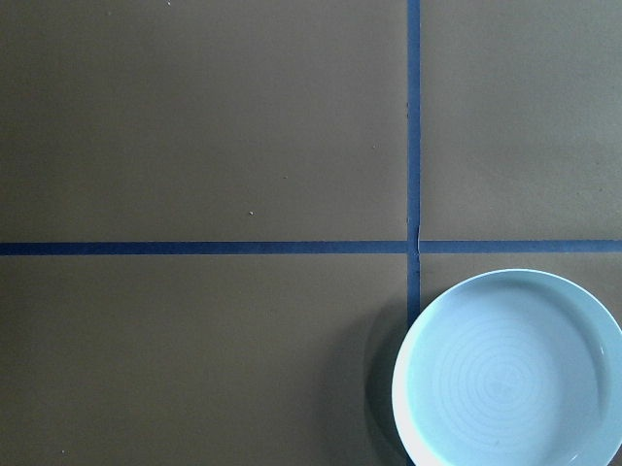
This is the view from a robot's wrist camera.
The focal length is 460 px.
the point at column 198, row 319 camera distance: 36.1cm
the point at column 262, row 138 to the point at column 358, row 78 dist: 8.9cm
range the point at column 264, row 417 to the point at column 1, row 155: 29.3cm
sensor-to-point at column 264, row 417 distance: 36.3cm
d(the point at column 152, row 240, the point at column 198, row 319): 7.3cm
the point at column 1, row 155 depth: 35.8cm
